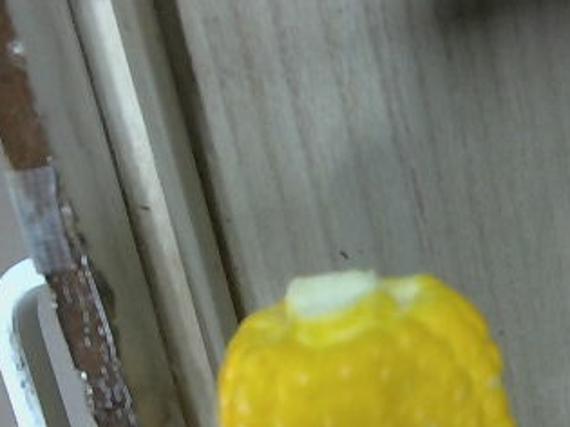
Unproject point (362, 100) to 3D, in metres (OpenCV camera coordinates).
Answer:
(0.021, -0.031, 0.228)

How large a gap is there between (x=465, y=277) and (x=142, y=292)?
0.308 ft

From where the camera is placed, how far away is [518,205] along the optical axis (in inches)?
8.98

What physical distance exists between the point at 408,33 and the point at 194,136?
0.064 m

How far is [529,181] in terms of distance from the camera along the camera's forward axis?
22.7 cm

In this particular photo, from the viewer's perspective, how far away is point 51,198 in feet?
0.538

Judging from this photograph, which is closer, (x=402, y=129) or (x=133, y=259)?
(x=133, y=259)

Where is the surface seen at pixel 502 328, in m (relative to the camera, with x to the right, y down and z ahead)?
(0.062, 0.033, 0.234)

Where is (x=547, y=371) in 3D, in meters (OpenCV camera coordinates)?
(0.075, 0.045, 0.235)

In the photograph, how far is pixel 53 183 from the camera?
0.164 metres

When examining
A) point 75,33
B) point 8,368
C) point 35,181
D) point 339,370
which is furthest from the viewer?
point 8,368

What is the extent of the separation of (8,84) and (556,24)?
139 mm

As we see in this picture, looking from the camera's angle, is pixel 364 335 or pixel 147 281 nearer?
pixel 364 335

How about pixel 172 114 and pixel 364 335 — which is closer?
pixel 364 335

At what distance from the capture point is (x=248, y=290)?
9.38 inches

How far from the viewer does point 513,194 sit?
8.97 inches

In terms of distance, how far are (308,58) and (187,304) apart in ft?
0.247

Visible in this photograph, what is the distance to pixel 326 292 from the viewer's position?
13.9cm

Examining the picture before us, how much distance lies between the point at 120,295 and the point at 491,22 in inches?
4.73

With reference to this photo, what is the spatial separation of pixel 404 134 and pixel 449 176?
0.055 ft

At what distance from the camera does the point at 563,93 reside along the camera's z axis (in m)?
0.223

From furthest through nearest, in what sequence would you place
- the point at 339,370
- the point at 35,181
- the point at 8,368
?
1. the point at 8,368
2. the point at 35,181
3. the point at 339,370

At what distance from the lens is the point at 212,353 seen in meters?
0.202
